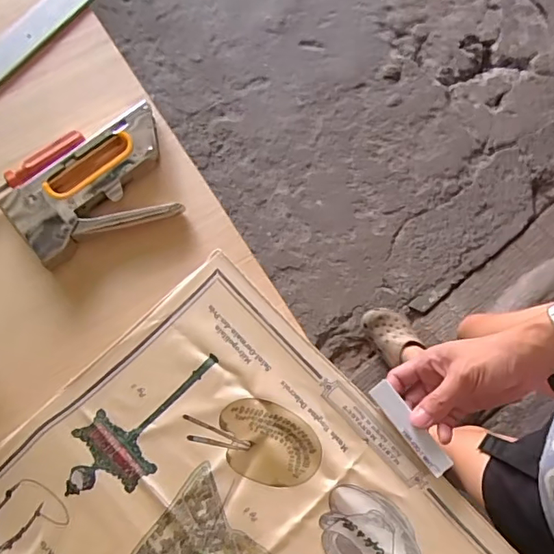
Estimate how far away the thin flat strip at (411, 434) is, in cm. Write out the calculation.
Opposite edges: (376, 385), (446, 472)
Physical span ≈ 9.8 cm
Span in the image = √((446 − 376)² + (472 − 385)²) = 112 px
Focal length ≈ 510 px
Distance from the camera = focal length × physical span ÷ span in the image = 510 × 9.8 ÷ 112 = 44.6 cm
